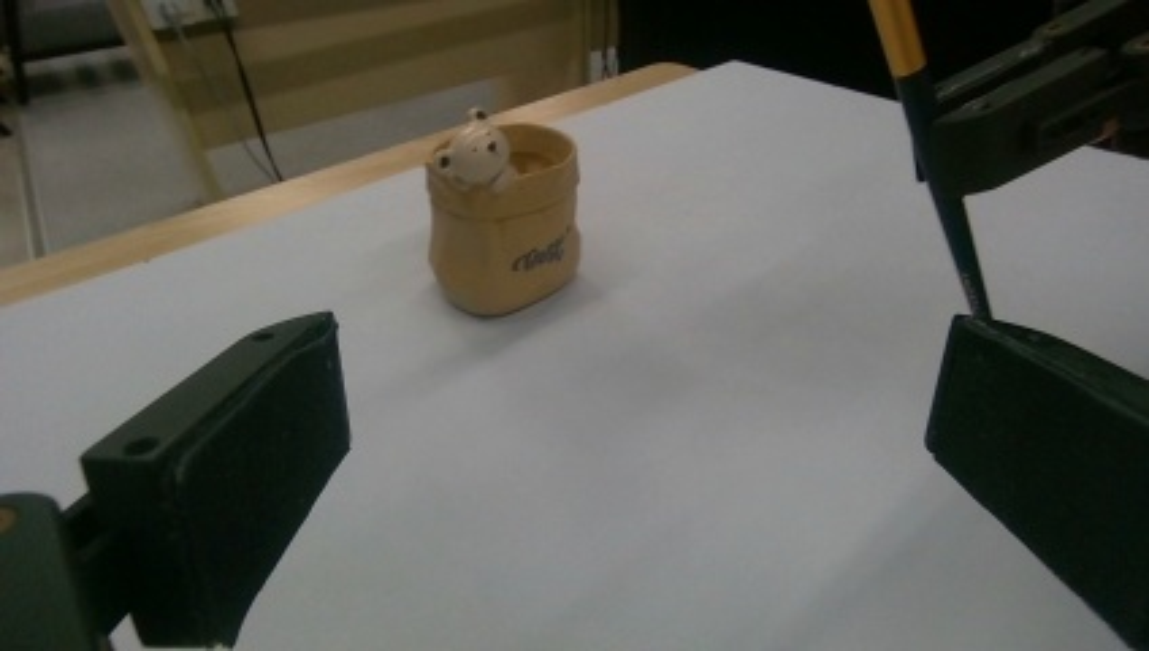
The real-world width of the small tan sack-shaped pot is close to 0.071 m.
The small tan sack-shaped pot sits 0.286 m from the camera.
